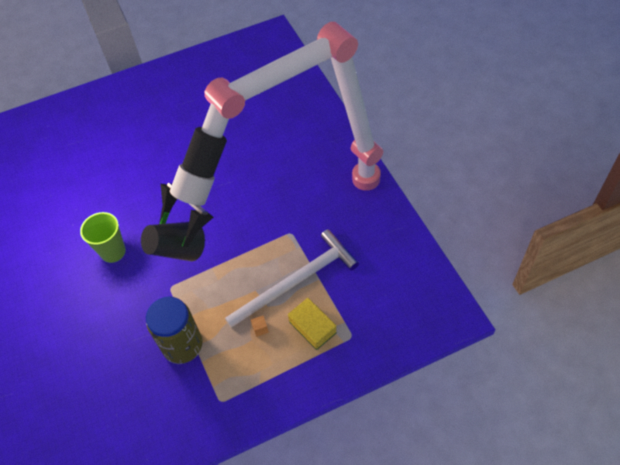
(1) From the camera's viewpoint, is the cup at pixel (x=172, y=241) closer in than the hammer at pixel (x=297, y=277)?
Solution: Yes
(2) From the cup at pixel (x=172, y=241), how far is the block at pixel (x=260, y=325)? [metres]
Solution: The distance of the cup at pixel (x=172, y=241) from the block at pixel (x=260, y=325) is about 0.28m.
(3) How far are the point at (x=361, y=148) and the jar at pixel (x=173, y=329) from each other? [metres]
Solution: The distance separating the point at (x=361, y=148) and the jar at pixel (x=173, y=329) is roughly 0.58m.
